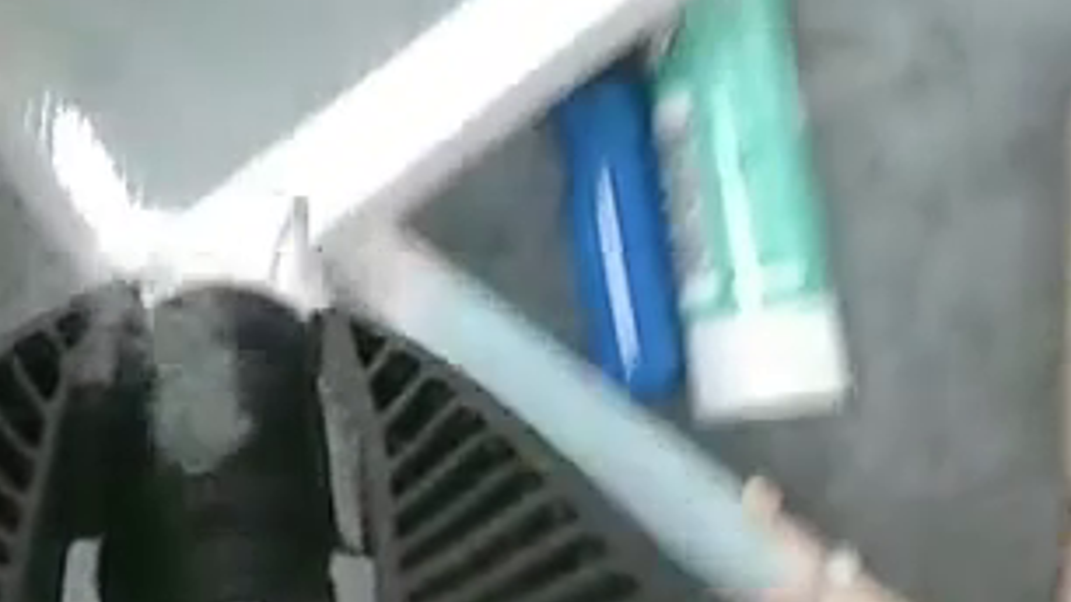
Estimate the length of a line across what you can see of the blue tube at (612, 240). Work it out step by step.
Physical size: about 1.4 cm
Endpoints: (567, 247), (671, 233)
Size in pixels = sqrt((671 - 567)^2 + (247 - 233)^2) = 105 px
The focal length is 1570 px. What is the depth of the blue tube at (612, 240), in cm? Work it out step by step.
Depth = focal length * physical size / size in pixels = 1570 * 1.4 / 105 = 20.9 cm
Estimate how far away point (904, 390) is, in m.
0.225
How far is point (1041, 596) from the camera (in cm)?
22.0
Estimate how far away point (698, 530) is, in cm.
21.0
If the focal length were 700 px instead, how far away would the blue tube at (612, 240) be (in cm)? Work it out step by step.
Depth = focal length * physical size / size in pixels = 700 * 1.4 / 105 = 9.3 cm
